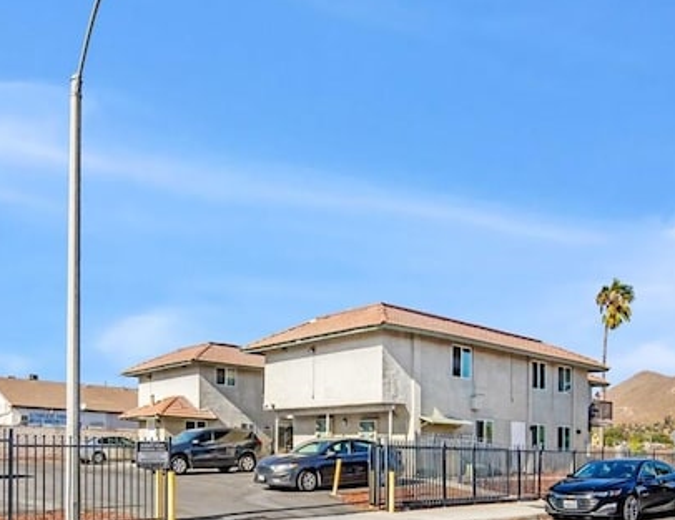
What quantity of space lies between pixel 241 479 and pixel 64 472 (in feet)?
47.0

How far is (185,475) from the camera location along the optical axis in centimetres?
3053

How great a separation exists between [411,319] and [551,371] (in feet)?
30.7

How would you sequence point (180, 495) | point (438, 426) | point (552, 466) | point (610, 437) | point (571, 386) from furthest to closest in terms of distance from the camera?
point (610, 437) > point (571, 386) > point (438, 426) > point (552, 466) > point (180, 495)

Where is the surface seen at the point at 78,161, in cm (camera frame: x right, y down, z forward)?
(-439, -166, 1630)

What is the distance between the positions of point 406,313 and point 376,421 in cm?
486

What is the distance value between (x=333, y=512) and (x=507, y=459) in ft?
20.6

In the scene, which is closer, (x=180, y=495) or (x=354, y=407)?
(x=180, y=495)

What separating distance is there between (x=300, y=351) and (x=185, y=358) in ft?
29.8

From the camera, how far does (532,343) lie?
44949 millimetres

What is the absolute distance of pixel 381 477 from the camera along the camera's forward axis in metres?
21.8

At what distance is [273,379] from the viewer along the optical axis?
4223cm

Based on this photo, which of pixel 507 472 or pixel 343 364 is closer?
pixel 507 472

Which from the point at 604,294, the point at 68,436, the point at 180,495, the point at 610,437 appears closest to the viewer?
the point at 68,436

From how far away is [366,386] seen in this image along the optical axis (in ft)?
119

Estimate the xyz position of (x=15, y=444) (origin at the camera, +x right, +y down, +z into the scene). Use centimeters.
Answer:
(-483, 277, 1450)

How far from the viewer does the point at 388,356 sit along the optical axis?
117ft

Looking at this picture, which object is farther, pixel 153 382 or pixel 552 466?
pixel 153 382

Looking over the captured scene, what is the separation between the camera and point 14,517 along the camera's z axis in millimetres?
15627

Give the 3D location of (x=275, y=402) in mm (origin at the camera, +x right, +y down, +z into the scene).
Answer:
(-2681, 6141, 41699)

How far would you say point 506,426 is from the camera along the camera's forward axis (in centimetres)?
4029

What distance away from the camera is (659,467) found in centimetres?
2250

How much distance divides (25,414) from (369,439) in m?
41.9
